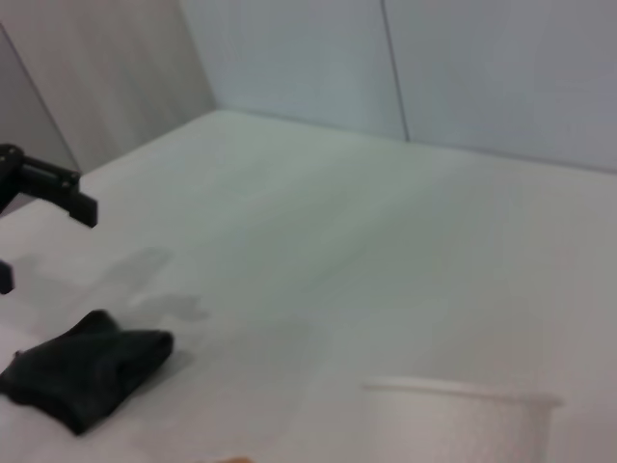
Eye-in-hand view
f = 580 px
> Report the depth value at the spot at (x=143, y=39). Give it in cm. Write numbers in words.
one hundred thirteen centimetres
> Please tell me the depth of the rag as seen from the camera. Give it in cm. Write numbers in words.
thirty-eight centimetres
> Depth to the spot at (x=602, y=15), please. Give it in cm. Write numbers in words.
thirty-nine centimetres
